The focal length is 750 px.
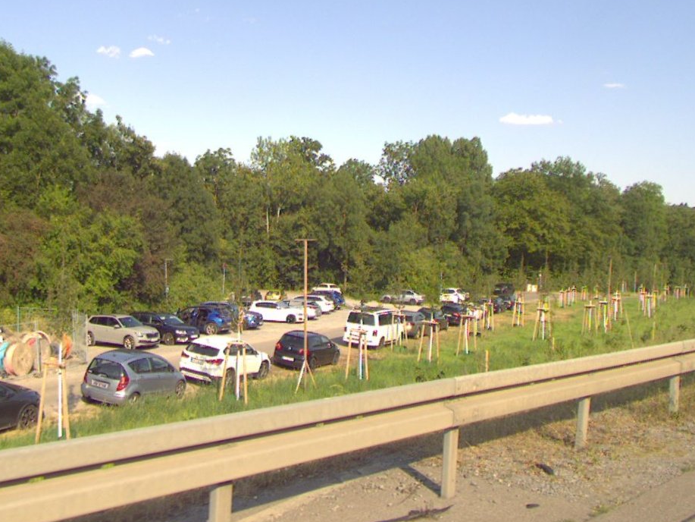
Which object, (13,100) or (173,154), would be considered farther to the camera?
(173,154)

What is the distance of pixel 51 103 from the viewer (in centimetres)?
4980

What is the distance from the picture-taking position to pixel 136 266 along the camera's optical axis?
146ft

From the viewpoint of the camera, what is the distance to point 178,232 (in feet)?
182

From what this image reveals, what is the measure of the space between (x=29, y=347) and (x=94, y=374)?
6.42 metres

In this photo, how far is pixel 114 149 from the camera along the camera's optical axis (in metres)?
56.6

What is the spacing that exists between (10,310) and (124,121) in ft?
79.0

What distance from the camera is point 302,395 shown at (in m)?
21.3

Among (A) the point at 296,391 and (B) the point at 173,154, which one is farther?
(B) the point at 173,154

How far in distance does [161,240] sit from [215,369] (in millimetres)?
27830

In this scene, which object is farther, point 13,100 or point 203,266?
point 203,266

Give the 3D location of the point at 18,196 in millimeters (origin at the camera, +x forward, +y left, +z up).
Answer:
(43573, 20162, 3820)

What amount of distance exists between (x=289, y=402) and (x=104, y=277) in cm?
2255

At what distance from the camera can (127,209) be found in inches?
1752

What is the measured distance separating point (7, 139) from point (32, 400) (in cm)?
3204

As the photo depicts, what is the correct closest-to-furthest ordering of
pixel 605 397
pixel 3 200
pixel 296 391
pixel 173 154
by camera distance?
pixel 605 397
pixel 296 391
pixel 3 200
pixel 173 154

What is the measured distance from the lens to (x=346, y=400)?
21659mm

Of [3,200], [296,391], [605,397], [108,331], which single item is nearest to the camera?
[605,397]

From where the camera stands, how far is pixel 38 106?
45706 mm

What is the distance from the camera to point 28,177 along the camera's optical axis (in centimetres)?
4438

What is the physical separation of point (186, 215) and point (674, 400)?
59777mm

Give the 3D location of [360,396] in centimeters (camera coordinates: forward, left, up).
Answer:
(2228, -28, -378)

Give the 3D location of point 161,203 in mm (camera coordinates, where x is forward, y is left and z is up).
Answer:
(53430, 13605, 4036)
